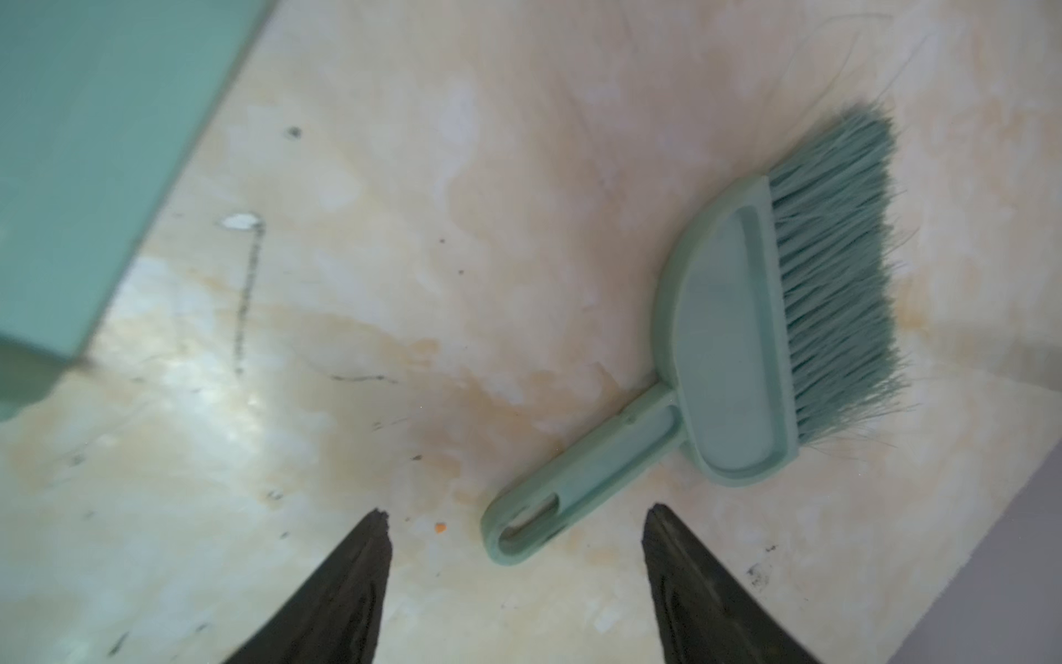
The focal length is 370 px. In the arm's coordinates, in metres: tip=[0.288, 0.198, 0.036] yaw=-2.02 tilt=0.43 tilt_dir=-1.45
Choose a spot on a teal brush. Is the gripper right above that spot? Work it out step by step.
Teal brush: pixel (776, 361)
Going straight down, the gripper lands at: (480, 464)
Error right in the picture ≈ 0.125 m
Error up in the picture ≈ 0.018 m
Picture right, in the arm's axes = (cos(yaw), sin(yaw)) = (cos(-2.02), sin(-2.02)) = (-0.434, -0.901)
Picture up, in the arm's axes = (-sin(yaw), cos(yaw)) = (0.901, -0.434)
Move = error right × picture right + error up × picture up = 0.125 × (-0.434, -0.901) + 0.018 × (0.901, -0.434) = (-0.038, -0.120) m
New position = tip + move = (0.288, 0.198) + (-0.038, -0.120) = (0.250, 0.078) m
Length of the move = √((-0.038)² + (-0.120)²) = 0.126 m
Lined up (within 0.02 m)? 0.126 ≥ 0.02, so no
